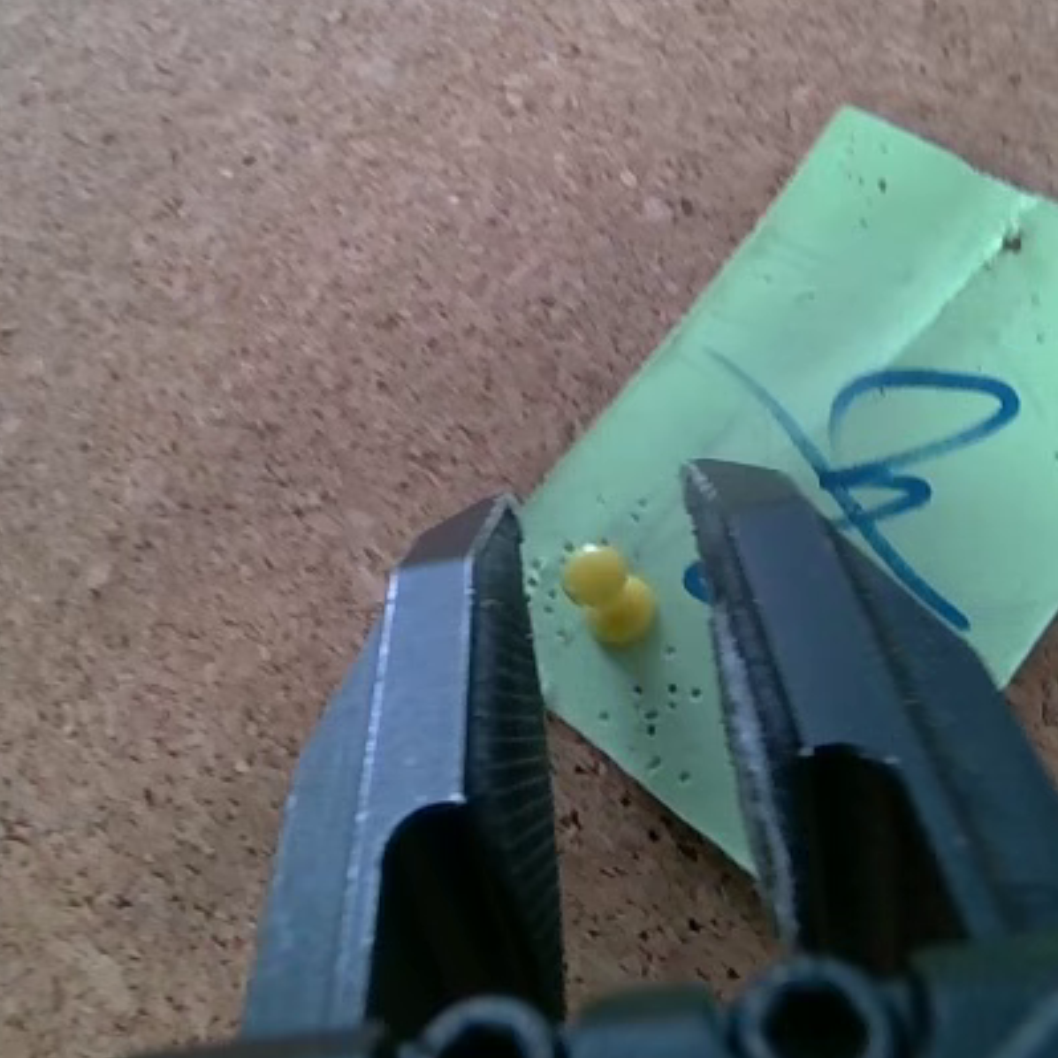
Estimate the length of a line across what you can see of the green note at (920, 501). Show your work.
Physical span ≈ 5.3 cm
Edge pixels: (687, 315), (1054, 609)
Span in pixels = √((1054 − 687)² + (609 − 315)²) = 470 px
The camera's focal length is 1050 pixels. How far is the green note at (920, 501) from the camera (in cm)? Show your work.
Distance from the camera = focal length × physical span ÷ span in pixels = 1050 × 5.3 ÷ 470 = 11.8 cm
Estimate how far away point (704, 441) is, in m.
0.123
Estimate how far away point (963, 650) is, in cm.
7.1
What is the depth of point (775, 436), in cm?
12.1
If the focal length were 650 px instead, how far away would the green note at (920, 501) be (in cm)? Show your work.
Distance from the camera = focal length × physical span ÷ span in pixels = 650 × 5.3 ÷ 470 = 7.3 cm
